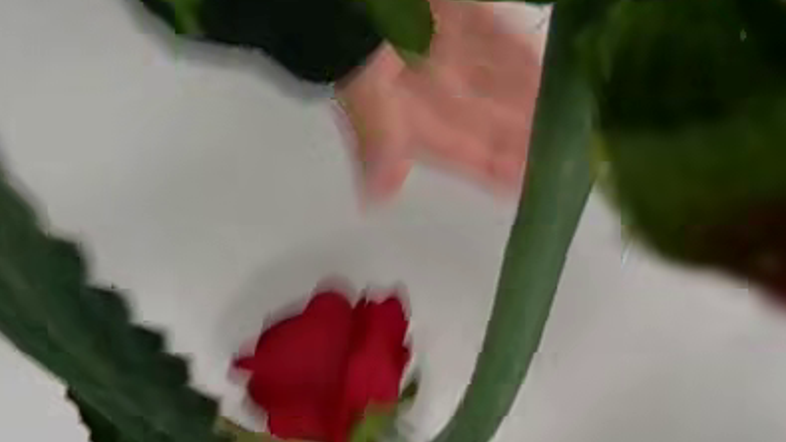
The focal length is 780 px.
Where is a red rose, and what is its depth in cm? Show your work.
Position in the image: (323, 369)
Edge pixels: (267, 414), (407, 315)
Size in the image = √((407 − 267)² + (414 − 315)²) = 171 px
True size ≈ 7.5 cm
Distance from the camera = focal length × true size / size in the image = 780 × 7.5 / 171 = 34.2 cm
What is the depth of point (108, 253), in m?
0.368
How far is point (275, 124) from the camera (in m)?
0.435
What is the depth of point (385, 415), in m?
0.344
